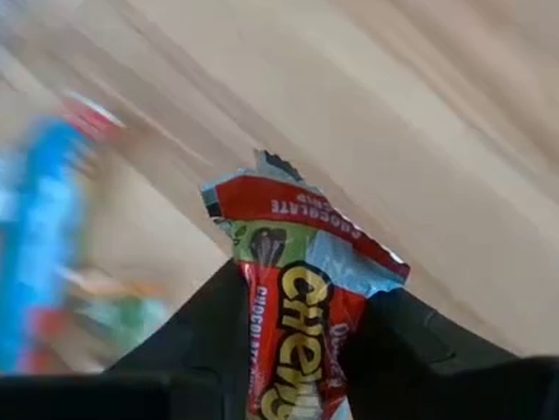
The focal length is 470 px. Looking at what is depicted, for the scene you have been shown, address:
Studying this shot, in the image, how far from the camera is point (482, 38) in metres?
0.184

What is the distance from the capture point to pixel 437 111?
7.39 inches

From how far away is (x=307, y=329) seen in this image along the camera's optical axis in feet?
0.290

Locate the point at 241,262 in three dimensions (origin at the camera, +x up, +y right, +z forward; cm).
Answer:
(-1.0, -0.8, 9.3)

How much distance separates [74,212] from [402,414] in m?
0.165

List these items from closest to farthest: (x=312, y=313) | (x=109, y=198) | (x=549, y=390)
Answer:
(x=549, y=390), (x=312, y=313), (x=109, y=198)

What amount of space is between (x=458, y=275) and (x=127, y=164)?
0.475ft

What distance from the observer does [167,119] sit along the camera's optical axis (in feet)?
0.664

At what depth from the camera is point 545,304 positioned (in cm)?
18.5

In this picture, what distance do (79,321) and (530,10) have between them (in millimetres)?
227

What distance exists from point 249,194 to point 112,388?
0.067 metres

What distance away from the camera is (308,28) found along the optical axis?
193 mm

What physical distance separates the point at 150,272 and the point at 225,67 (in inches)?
3.75

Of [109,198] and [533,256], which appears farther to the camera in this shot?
[109,198]

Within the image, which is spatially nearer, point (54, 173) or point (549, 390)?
point (549, 390)

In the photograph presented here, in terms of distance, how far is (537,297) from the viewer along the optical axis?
0.607ft

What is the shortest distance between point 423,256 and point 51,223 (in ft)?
0.493

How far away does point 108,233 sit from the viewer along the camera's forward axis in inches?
8.19

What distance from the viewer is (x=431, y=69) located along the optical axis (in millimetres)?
187

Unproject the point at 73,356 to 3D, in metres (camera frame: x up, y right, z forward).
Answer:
(-0.068, -0.096, 0.213)

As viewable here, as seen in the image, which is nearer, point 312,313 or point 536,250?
point 312,313

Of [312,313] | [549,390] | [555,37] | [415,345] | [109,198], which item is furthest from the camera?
[109,198]

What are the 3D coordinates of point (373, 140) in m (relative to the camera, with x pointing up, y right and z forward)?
(0.028, 0.037, 0.191)
